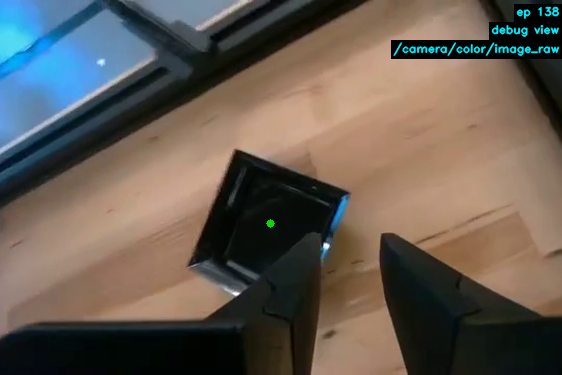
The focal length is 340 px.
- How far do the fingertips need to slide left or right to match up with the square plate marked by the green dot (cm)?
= left 3.7
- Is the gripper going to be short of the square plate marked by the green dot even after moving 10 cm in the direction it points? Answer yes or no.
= No.
